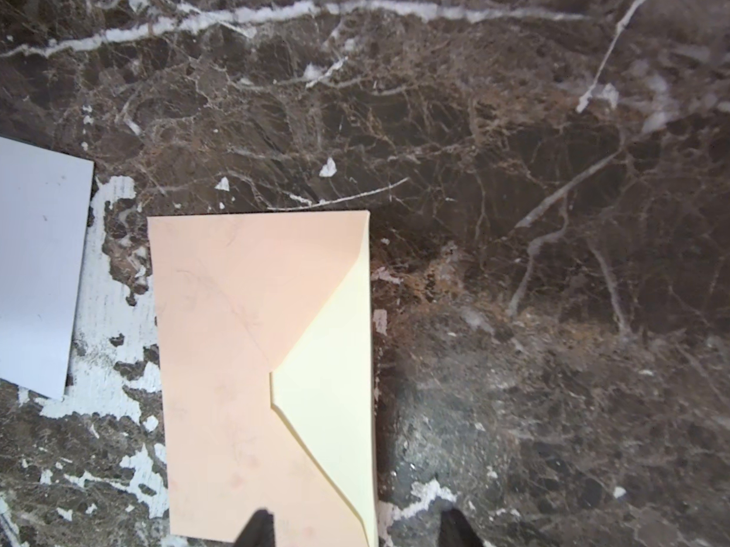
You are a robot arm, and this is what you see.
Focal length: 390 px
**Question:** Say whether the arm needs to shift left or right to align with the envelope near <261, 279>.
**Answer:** Left

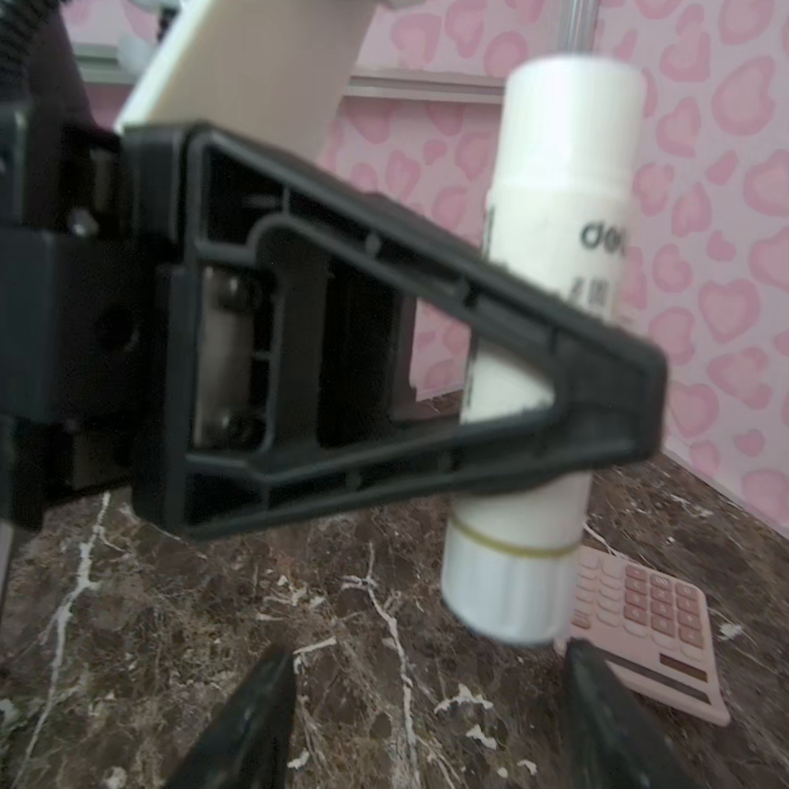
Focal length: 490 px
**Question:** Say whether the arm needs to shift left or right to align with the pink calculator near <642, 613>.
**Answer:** Right

